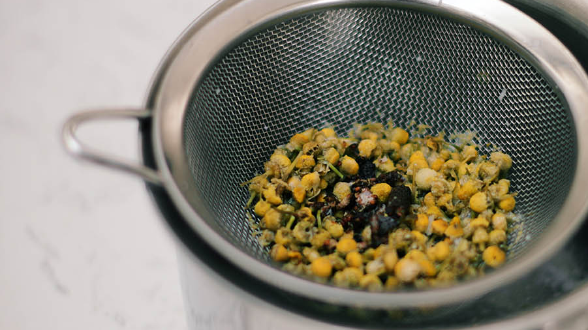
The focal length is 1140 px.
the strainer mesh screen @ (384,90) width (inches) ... 5.0
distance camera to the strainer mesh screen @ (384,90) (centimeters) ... 40.6
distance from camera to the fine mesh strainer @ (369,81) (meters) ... 0.403
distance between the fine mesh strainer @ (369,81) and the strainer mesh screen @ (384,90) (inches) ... 0.3
